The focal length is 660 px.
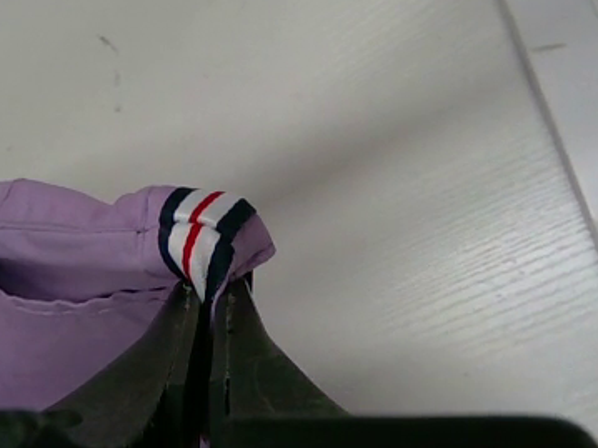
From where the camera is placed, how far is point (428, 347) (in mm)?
276

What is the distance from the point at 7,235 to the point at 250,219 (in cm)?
7.7

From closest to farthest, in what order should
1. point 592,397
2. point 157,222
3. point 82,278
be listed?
point 157,222 < point 82,278 < point 592,397

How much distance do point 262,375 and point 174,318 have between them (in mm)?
30

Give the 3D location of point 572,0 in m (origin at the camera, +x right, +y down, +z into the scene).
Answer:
(0.107, -0.088, 0.268)

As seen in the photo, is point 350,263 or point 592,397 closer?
point 592,397

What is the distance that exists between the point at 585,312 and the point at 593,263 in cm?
1.9

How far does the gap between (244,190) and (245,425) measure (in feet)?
0.985

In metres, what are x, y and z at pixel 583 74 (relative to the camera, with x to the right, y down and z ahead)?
(0.108, -0.057, 0.259)

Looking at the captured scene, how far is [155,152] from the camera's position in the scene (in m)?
0.364

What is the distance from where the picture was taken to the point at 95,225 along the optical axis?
15.9 cm

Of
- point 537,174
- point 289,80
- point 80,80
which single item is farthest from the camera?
point 80,80

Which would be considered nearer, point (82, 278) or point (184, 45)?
point (82, 278)

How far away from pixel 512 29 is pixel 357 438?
0.293 meters

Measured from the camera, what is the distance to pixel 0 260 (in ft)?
0.608

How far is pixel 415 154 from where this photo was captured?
300mm

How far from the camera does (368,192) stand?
0.304 m

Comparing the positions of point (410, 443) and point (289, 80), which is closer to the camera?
point (410, 443)

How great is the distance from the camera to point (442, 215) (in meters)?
0.288

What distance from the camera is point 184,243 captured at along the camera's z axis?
0.459 ft

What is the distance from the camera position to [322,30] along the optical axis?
33.8 cm

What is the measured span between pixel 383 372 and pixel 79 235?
160mm

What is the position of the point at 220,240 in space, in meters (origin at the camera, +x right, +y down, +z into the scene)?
(-0.017, 0.004, 0.139)
